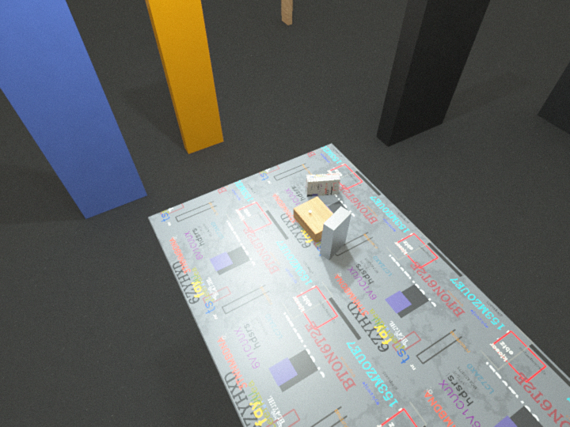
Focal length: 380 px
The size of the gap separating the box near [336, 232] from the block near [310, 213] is 0.015m.
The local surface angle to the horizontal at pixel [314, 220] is 0 deg.
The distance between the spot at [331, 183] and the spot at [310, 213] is 0.105m.
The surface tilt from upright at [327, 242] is 0 deg.
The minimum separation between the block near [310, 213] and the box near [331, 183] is 0.029m.
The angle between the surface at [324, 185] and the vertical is 0 deg.
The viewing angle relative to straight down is 39 deg.
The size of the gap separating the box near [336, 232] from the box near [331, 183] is 0.131m.
